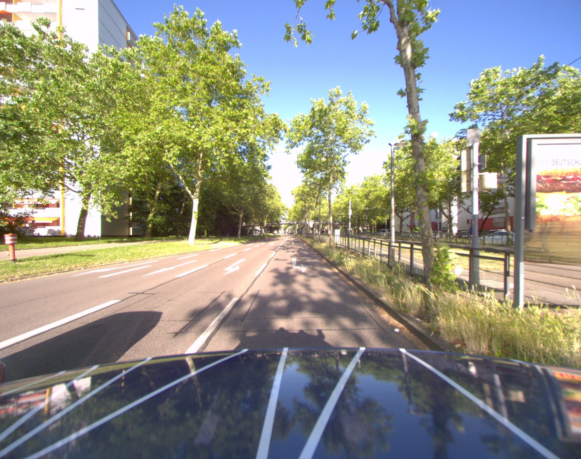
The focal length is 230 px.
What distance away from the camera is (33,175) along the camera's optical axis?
46.9ft

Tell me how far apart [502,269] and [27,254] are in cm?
2083

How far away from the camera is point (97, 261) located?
1166cm

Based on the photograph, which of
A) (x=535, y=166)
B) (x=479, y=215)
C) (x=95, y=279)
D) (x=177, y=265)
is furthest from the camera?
(x=177, y=265)

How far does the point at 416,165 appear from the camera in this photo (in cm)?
437

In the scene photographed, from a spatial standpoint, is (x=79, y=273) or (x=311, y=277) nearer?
(x=311, y=277)

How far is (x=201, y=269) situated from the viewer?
10670mm

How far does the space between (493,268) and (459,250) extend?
1499 cm

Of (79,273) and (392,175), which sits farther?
(79,273)

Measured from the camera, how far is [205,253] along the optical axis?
61.2 feet

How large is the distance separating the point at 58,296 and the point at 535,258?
1081 cm

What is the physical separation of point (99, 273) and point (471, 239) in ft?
45.5

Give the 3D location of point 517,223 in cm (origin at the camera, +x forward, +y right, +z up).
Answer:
(336, 327, 8)

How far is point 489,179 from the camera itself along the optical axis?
5.50 meters

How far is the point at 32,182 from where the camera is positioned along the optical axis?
1341cm

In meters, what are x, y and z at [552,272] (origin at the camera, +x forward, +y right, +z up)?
(3.26, 3.65, -0.61)

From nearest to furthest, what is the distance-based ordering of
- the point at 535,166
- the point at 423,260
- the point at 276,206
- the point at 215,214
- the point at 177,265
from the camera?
the point at 535,166 < the point at 423,260 < the point at 177,265 < the point at 215,214 < the point at 276,206

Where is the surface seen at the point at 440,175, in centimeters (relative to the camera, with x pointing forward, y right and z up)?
(429, 275, 99)

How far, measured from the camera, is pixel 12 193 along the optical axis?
14.5 meters

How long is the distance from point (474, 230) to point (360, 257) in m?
5.45

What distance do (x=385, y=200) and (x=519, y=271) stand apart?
141 ft

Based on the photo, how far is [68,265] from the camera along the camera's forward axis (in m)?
10.6

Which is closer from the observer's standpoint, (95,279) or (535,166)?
(535,166)
